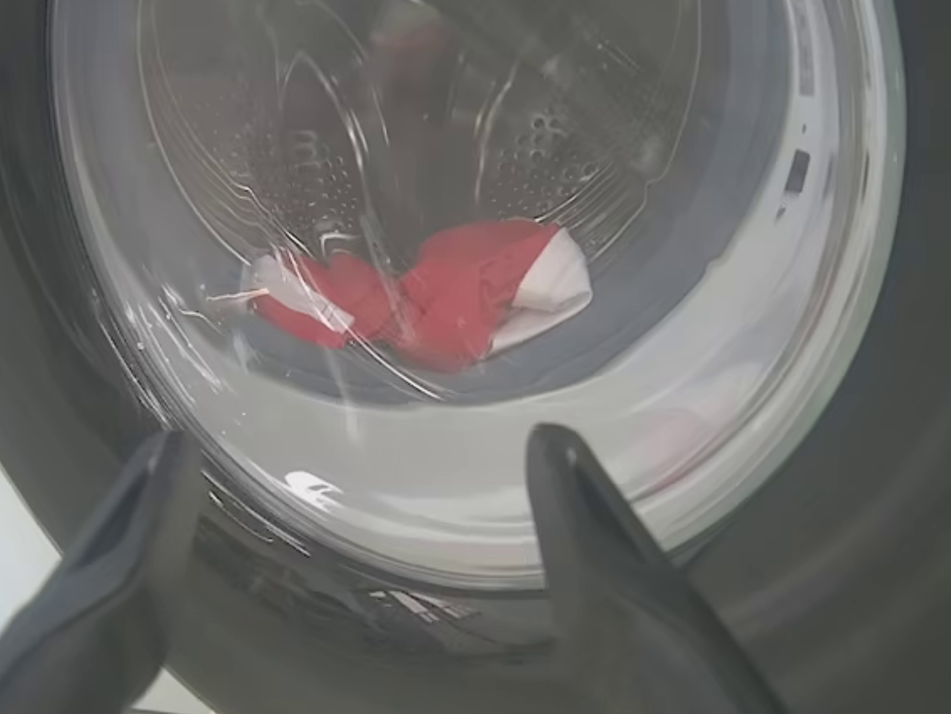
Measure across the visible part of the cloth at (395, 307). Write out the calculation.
Real size ≈ 17.4 cm
Endpoints: (279, 326), (588, 277)
Apparent size = √((588 - 279)² + (326 - 277)²) = 313 px
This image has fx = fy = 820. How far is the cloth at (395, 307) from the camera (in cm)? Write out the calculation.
Distance = focal length × real size / apparent size = 820 × 17.4 / 313 = 45.6 cm
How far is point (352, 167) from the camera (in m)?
0.45
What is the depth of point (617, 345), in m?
0.44
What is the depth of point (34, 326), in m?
0.39
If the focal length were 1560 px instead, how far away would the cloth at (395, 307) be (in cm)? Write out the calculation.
Distance = focal length × real size / apparent size = 1560 × 17.4 / 313 = 86.7 cm
